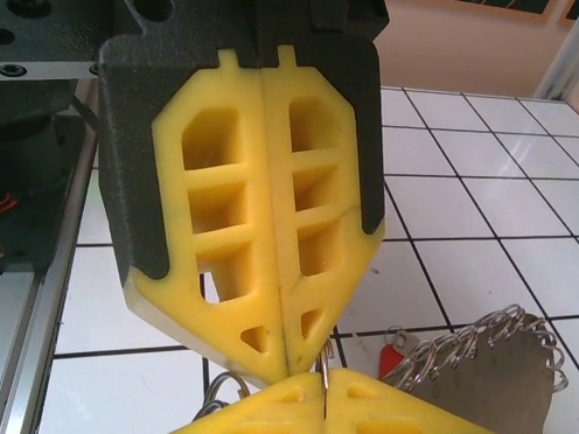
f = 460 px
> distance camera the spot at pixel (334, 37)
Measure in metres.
Close to 0.088 metres.
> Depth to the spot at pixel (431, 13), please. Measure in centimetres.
Somewhere near 68.2 centimetres.
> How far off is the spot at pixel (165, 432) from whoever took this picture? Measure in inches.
Around 11.2 inches.
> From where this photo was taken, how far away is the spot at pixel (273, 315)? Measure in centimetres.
8.7 centimetres from the camera.
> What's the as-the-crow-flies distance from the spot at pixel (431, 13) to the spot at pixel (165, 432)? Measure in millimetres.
I get 658 millimetres.
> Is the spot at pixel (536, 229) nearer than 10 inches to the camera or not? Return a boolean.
false
